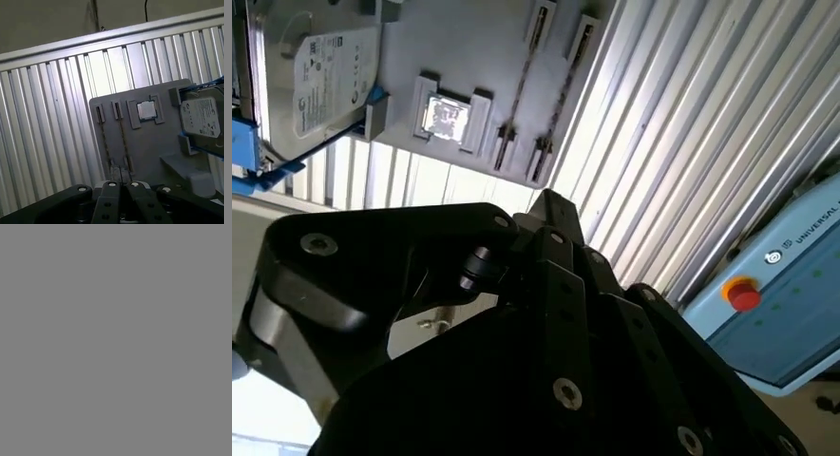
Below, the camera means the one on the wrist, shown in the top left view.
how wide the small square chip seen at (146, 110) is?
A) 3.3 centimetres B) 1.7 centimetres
A
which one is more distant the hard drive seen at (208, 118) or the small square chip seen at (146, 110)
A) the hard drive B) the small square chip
B
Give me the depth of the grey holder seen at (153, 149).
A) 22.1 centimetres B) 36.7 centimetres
B
